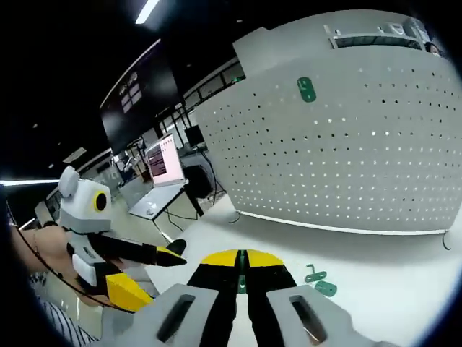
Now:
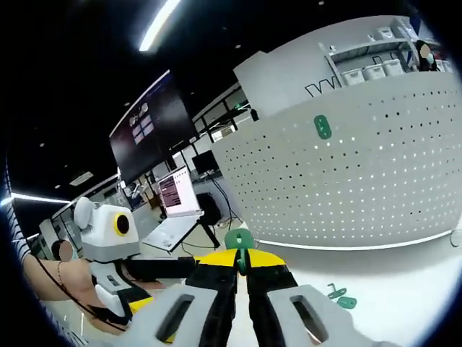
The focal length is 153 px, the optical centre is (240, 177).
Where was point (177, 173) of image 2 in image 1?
[164, 141]
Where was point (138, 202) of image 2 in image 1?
[131, 175]
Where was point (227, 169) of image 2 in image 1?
[209, 134]
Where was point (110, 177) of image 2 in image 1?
[102, 152]
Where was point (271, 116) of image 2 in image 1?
[254, 75]
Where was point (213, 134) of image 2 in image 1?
hidden
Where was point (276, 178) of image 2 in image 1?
[257, 143]
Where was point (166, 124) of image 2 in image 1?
[154, 92]
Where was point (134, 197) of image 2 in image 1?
[126, 171]
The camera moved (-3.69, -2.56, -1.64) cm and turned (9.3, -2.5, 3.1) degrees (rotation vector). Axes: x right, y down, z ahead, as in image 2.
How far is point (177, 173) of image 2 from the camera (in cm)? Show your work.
Same point in image 1: (164, 141)
Lens distortion: too large to triangulate
Depth ≈ 72.7 cm
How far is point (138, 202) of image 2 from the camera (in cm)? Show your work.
Same point in image 1: (131, 175)
Lens distortion: too large to triangulate
Depth ≈ 390.3 cm
